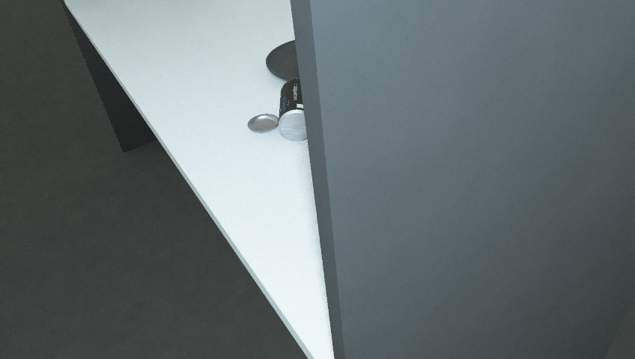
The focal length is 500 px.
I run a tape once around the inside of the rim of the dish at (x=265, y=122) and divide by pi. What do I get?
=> 56 mm.
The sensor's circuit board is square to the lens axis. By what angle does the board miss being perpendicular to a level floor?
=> 39°.
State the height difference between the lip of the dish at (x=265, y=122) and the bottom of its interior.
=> 7 mm.
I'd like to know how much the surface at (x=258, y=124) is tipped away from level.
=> 2°.
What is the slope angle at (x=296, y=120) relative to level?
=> 90°.
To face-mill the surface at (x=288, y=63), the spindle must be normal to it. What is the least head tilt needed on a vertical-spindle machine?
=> 0°.
